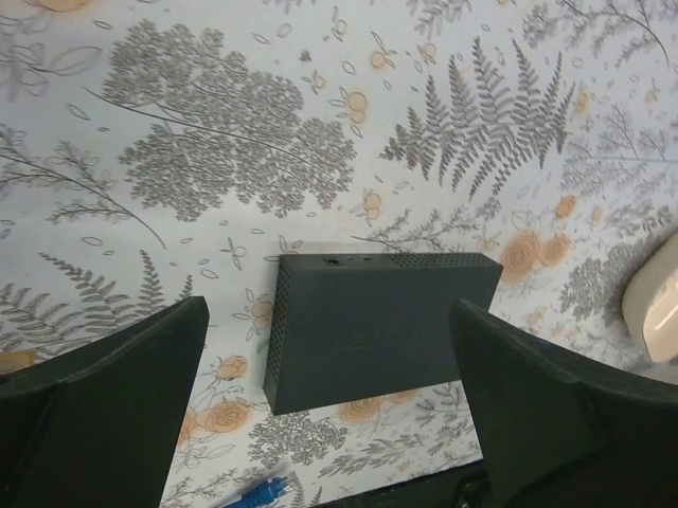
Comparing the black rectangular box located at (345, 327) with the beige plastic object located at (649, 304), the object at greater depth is the beige plastic object.
